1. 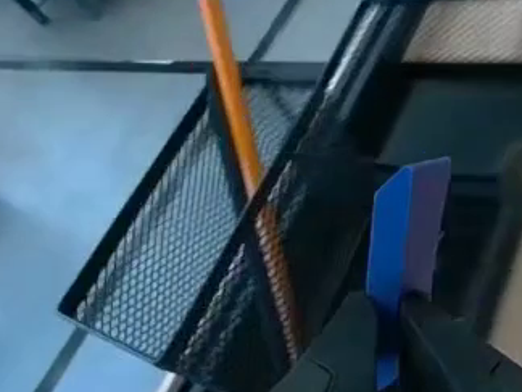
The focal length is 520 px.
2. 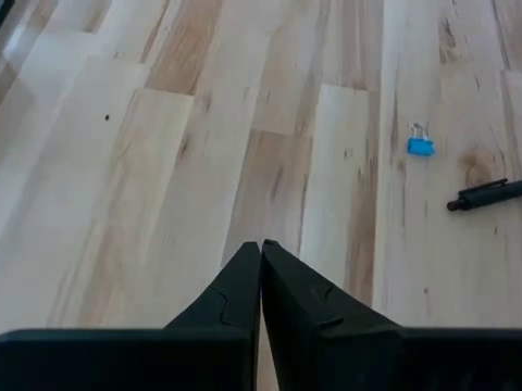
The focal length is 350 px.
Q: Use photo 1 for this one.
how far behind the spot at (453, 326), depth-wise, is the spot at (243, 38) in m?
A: The spot at (243, 38) is 2.09 meters farther back.
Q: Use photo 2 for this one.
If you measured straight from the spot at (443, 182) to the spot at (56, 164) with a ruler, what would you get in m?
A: It comes to 0.26 meters.
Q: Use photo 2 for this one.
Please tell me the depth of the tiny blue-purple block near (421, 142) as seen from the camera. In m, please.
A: Around 0.25 meters.
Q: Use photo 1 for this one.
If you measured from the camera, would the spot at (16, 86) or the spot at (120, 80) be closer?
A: The spot at (120, 80), by the look of it.
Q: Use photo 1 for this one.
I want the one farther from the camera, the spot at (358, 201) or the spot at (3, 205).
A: The spot at (3, 205) is farther.
